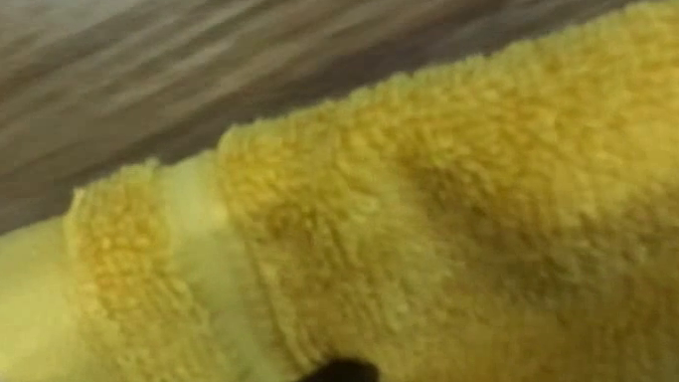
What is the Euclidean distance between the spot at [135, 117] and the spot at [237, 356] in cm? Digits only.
4.4

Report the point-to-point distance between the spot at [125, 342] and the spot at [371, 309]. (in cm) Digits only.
4.1

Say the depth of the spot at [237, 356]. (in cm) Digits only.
12.6

